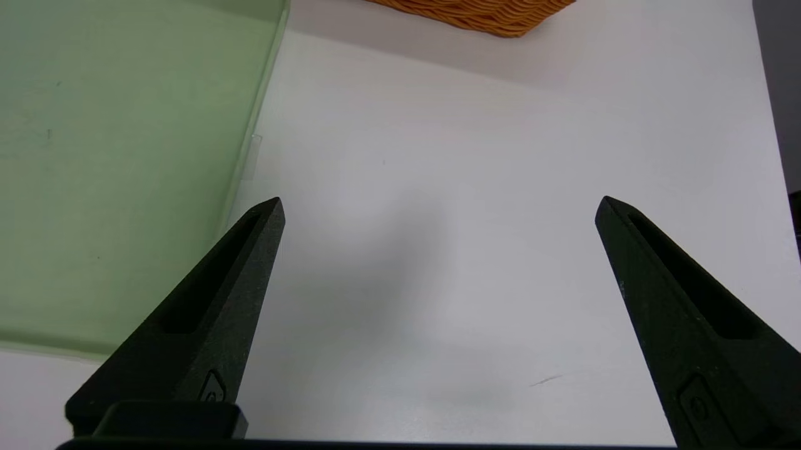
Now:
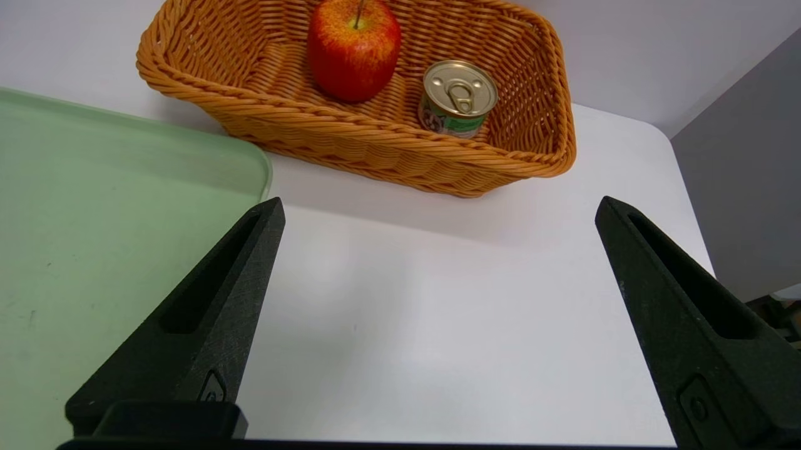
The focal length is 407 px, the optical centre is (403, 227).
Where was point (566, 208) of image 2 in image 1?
[619, 55]
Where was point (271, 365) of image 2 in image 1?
[299, 195]
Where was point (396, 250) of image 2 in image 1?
[429, 89]
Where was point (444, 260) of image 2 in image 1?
[481, 101]
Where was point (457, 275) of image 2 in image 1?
[494, 118]
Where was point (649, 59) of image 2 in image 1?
out of view
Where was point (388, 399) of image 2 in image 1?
[420, 233]
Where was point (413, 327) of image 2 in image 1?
[447, 166]
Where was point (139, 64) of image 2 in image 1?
out of view
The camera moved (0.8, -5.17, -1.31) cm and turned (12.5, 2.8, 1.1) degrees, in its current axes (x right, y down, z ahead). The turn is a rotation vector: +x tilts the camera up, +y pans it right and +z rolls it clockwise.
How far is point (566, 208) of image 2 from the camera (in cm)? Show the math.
In image 1: (619, 55)
Lens distortion: small
Corrected for the turn = (619, 55) rotated by (-12.5, -2.8, -1.1) degrees = (579, 151)
Shift in y = 151 − 208 = -57 px
Pixels from centre = 151 − 227 = -76 px
Depth = (focal length × move down − pixels from centre × move ahead) / shift = (407 × (-5.17) − (-76) × (-1.31)) / (-57) = (-2104.19 − 99.56) / (-57) = -2203.75 / (-57) = 38.7 cm
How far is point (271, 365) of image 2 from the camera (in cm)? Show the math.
In image 1: (299, 195)
Lens distortion: small
Corrected for the turn = (299, 195) rotated by (-12.5, -2.8, -1.1) degrees = (277, 287)
Shift in y = 287 − 365 = -78 px
Pixels from centre = 287 − 227 = 60 px
Depth = (focal length × move down − pixels from centre × move ahead) / shift = (407 × (-5.17) − 60 × (-1.31)) / (-78) = (-2104.19 − (-78.6)) / (-78) = -2025.59 / (-78) = 26.0 cm
